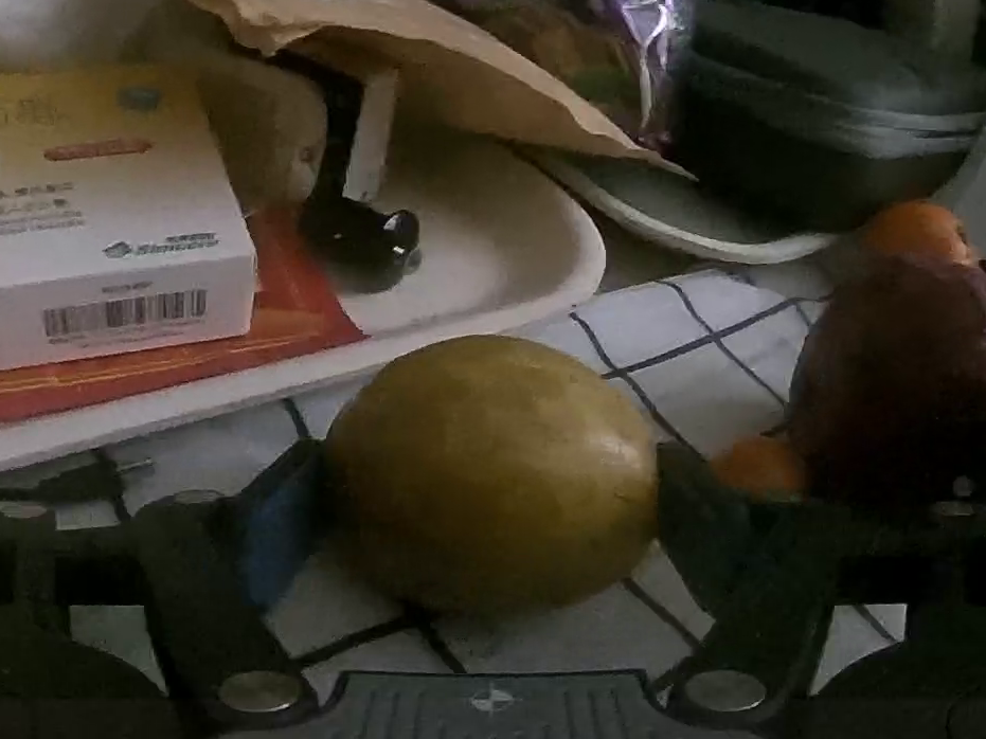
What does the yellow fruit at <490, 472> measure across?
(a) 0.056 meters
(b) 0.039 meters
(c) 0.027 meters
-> (a) 0.056 meters
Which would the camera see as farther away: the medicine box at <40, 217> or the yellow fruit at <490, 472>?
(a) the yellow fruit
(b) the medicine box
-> (b) the medicine box
